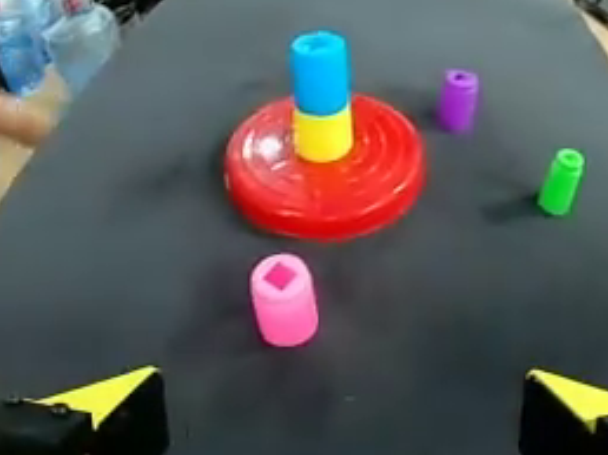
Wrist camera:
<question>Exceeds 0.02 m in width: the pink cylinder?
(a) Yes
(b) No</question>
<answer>a</answer>
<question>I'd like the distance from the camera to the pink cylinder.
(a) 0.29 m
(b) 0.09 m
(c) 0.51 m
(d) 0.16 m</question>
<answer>a</answer>
